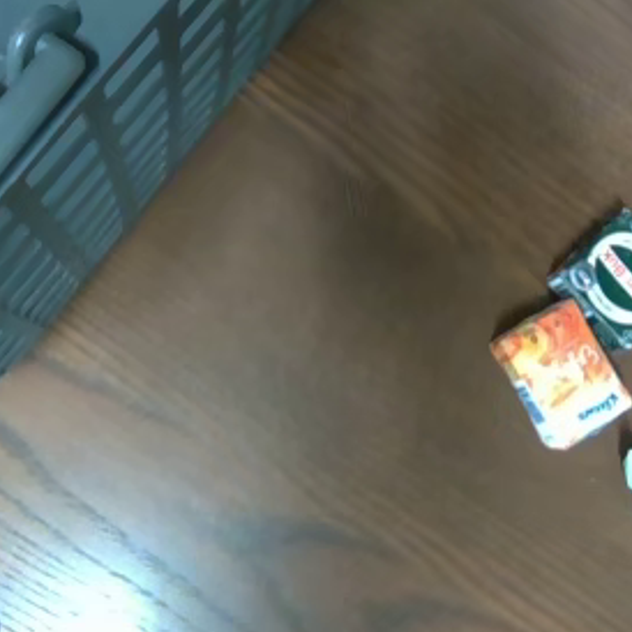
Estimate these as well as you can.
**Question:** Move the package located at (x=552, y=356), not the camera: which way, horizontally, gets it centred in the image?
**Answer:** left

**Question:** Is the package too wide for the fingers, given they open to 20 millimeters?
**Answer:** yep

